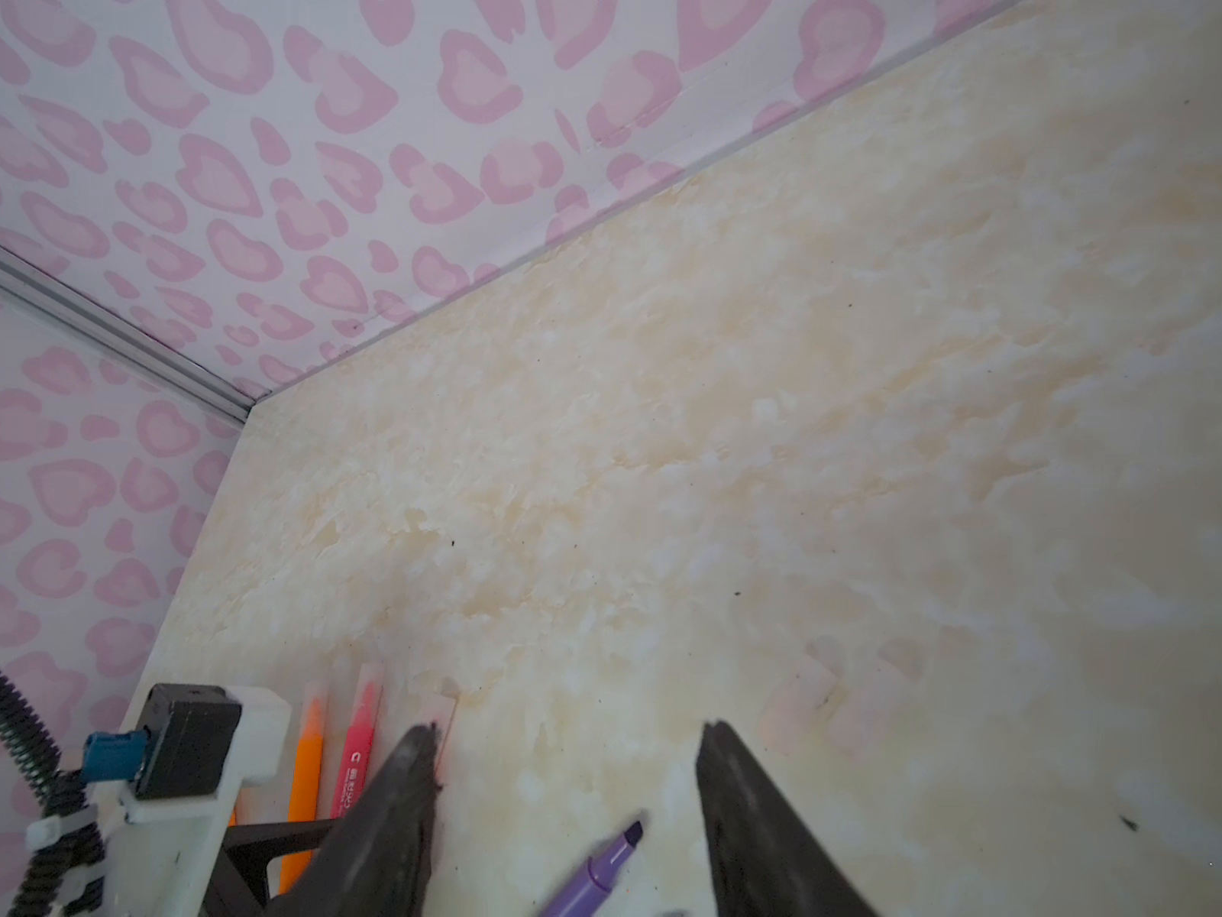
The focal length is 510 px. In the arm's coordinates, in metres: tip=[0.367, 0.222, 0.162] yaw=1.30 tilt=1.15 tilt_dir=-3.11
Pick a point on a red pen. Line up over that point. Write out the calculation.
Red pen: pixel (371, 673)
Spot straight below the gripper: (775, 792)
Gap right in the picture: about -0.245 m
Gap up in the picture: about 0.071 m
Picture right, in the arm's axes = (cos(yaw), sin(yaw)) = (cos(1.30), sin(1.30)) = (0.267, 0.964)
Picture up, in the arm's axes = (-sin(yaw), cos(yaw)) = (-0.964, 0.267)
Move = gap right * picture right + gap up * picture up = -0.245 * (0.267, 0.964) + 0.071 * (-0.964, 0.267) = (-0.134, -0.217) m
Goal = tip + move = (0.367, 0.222) + (-0.134, -0.217) = (0.233, 0.005) m
Distance to move = sqrt((-0.134)^2 + (-0.217)^2) = 0.255 m
Already lined up (within 0.02 m)? 0.255 >= 0.02, so no
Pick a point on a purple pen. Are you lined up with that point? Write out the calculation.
Purple pen: pixel (590, 876)
Spot straight below the gripper: (775, 792)
Gap right in the picture: about -0.078 m
Gap up in the picture: about -0.027 m
Picture right, in the arm's axes = (cos(yaw), sin(yaw)) = (cos(1.30), sin(1.30)) = (0.267, 0.964)
Picture up, in the arm's axes = (-sin(yaw), cos(yaw)) = (-0.964, 0.267)
Move = gap right * picture right + gap up * picture up = -0.078 * (0.267, 0.964) + (-0.027) * (-0.964, 0.267) = (0.005, -0.082) m
Goal = tip + move = (0.367, 0.222) + (0.005, -0.082) = (0.372, 0.140) m
Distance to move = sqrt(0.005^2 + (-0.082)^2) = 0.082 m
Lined up (within 0.02 m)? 0.082 >= 0.02, so no
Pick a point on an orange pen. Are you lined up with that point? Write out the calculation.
Orange pen: pixel (310, 733)
Spot straight below the gripper: (775, 792)
Gap right in the picture: about -0.291 m
Gap up in the picture: about 0.040 m
Picture right, in the arm's axes = (cos(yaw), sin(yaw)) = (cos(1.30), sin(1.30)) = (0.267, 0.964)
Picture up, in the arm's axes = (-sin(yaw), cos(yaw)) = (-0.964, 0.267)
Move = gap right * picture right + gap up * picture up = -0.291 * (0.267, 0.964) + 0.040 * (-0.964, 0.267) = (-0.116, -0.270) m
Goal = tip + move = (0.367, 0.222) + (-0.116, -0.270) = (0.251, -0.048) m
Distance to move = sqrt((-0.116)^2 + (-0.270)^2) = 0.294 m
Lined up (within 0.02 m)? 0.294 >= 0.02, so no
